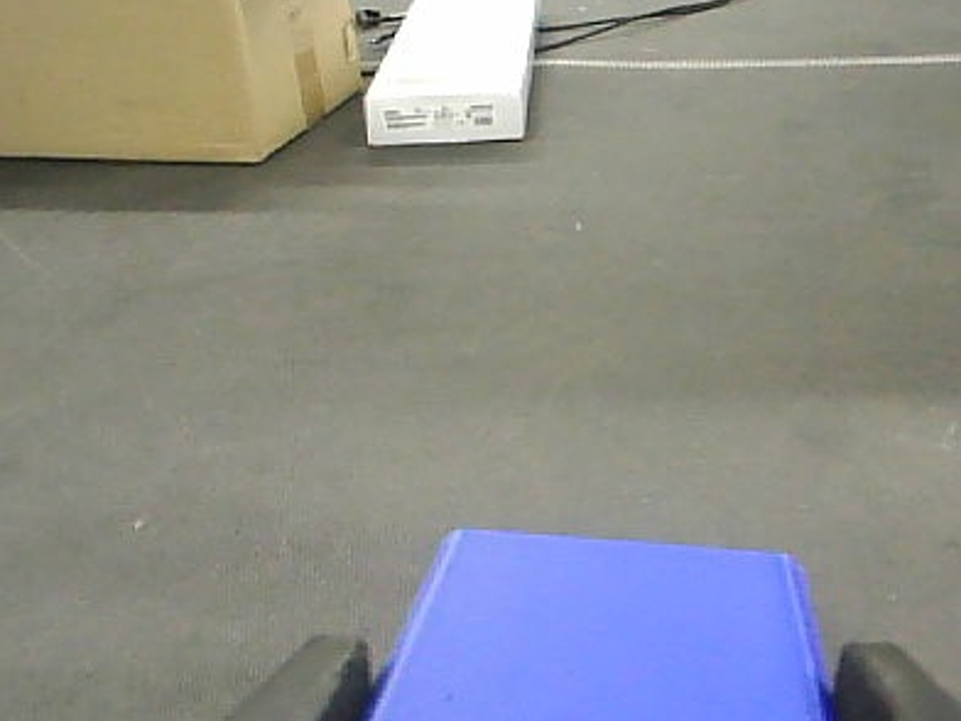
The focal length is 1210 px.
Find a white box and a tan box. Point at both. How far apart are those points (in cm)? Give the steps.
White box: pixel (452, 84), depth ≈ 110.1 cm
Tan box: pixel (6, 13), depth ≈ 103.3 cm
Gap in the image plane ≈ 36.9 cm
Depth gap = 110.1 - 103.3 = 6.8 cm
Total distance = sqrt(gap in the image plane^2 + depth gap^2) = sqrt(36.9^2 + 6.8^2) = 37.5 cm
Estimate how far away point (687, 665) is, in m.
0.118
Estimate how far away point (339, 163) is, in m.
1.059
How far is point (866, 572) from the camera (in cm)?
53.2
